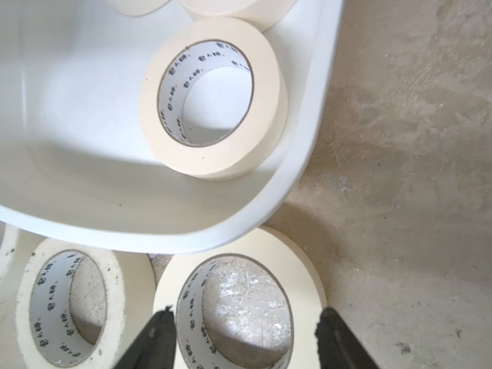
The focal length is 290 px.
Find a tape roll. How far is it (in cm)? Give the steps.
Pixel: (223, 45)
Endpoints: (213, 18), (213, 179)
Size in the image = 179 - 18 = 161 px
Real size ~ 11.8 cm
Distance = focal length * real size / size in the image = 290 * 11.8 / 161 = 21.3 cm
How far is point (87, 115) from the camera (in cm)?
29.7
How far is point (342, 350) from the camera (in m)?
0.074
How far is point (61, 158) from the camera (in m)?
0.294
